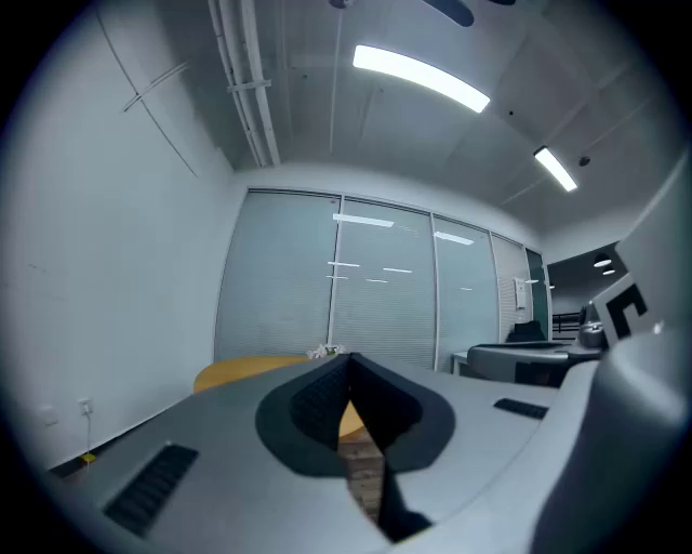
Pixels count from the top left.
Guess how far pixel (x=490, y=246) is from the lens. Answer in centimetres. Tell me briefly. Pixel (x=490, y=246) has a depth from the camera of 189.8 cm.
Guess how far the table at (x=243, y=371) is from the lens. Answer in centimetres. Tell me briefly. Measured from the camera, the table at (x=243, y=371) is 71.7 cm away.
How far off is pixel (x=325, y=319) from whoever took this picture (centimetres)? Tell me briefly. The camera sees pixel (x=325, y=319) at a depth of 138.1 cm.
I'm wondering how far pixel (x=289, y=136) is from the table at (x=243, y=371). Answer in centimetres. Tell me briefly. The table at (x=243, y=371) and pixel (x=289, y=136) are 244.7 cm apart.
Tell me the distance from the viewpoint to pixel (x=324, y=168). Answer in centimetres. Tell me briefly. The camera sees pixel (x=324, y=168) at a depth of 165.7 cm.
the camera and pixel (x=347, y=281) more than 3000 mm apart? no
